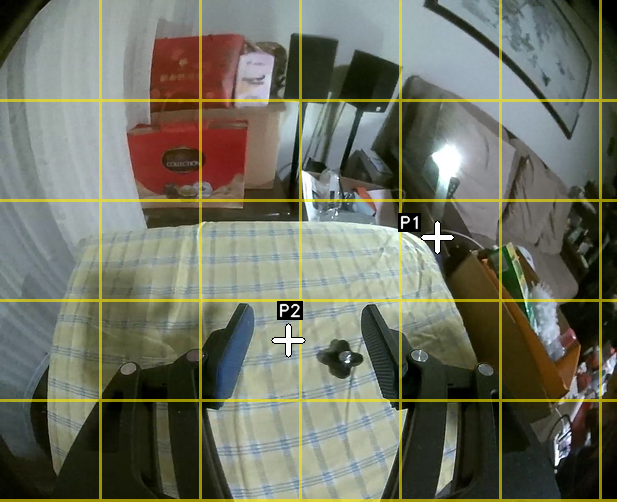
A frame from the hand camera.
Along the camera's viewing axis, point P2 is 25.1 cm out.
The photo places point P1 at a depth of 55.1 cm.
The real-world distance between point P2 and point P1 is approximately 48.7 cm.
